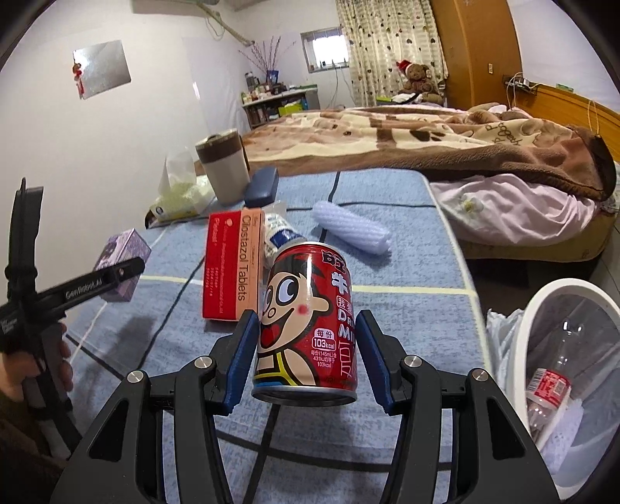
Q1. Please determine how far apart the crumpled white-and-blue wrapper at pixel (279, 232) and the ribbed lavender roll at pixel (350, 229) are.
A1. about 7.8 centimeters

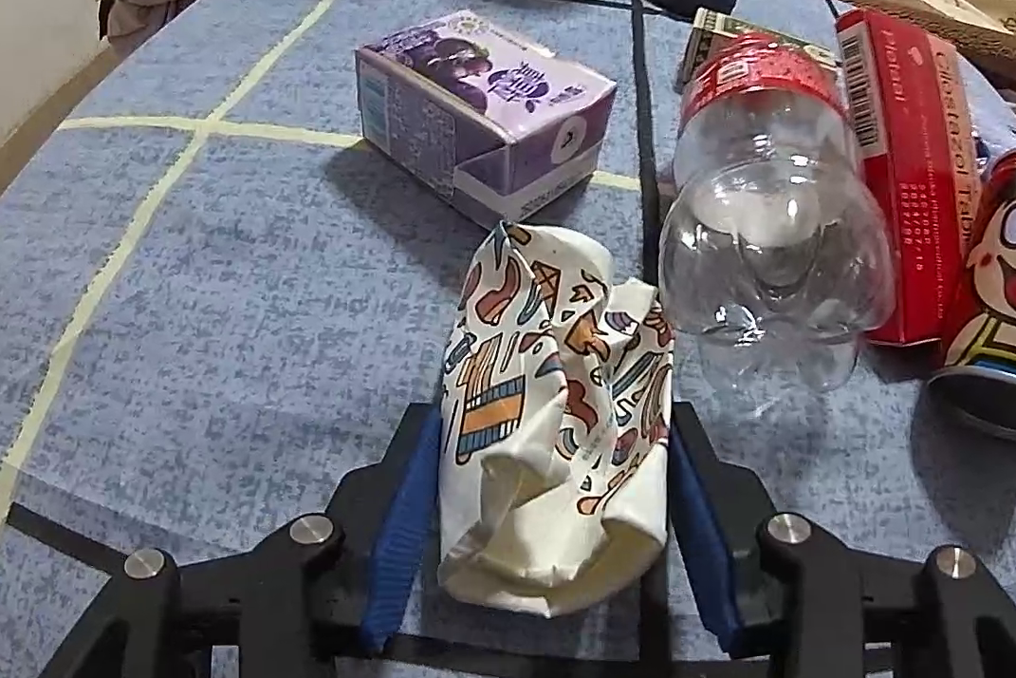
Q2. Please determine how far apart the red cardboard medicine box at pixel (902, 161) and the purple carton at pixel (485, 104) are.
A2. about 13.0 centimeters

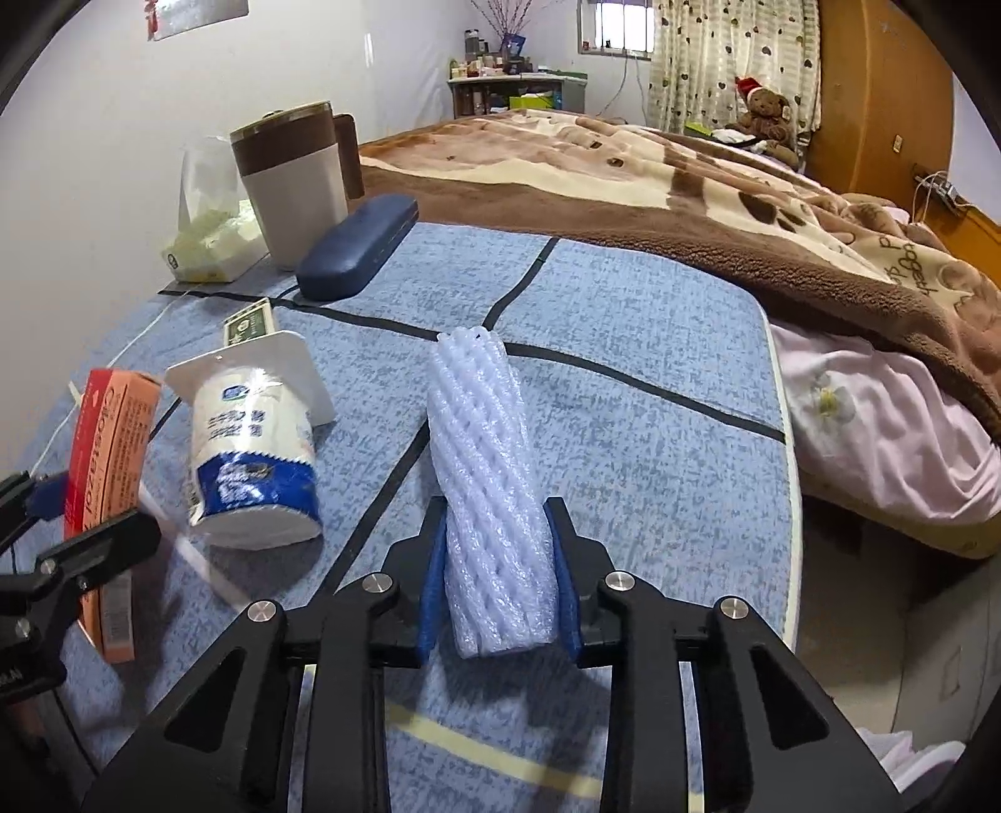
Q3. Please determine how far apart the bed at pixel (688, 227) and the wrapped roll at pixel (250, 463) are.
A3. about 48.6 centimeters

